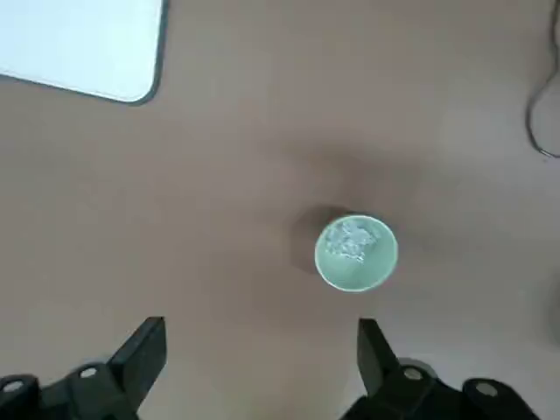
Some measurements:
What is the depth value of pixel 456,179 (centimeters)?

52 cm

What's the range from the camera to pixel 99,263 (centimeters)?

55 cm

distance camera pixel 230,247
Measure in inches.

22 in

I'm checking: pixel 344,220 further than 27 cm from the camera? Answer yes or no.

yes

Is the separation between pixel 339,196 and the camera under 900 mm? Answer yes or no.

yes

